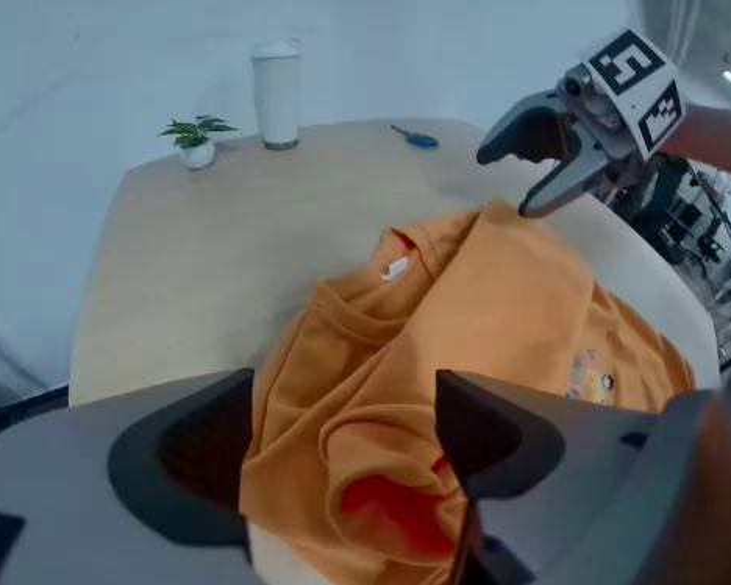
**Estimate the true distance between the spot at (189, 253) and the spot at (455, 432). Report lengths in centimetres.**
around 27.4 cm

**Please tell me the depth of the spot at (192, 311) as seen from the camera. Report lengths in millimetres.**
around 177 mm

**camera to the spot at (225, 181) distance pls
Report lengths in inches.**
around 11.7 in

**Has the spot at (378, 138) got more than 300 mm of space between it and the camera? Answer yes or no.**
yes

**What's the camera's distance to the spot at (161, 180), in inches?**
around 11.3 in

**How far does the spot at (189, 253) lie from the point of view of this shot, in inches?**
around 8.3 in

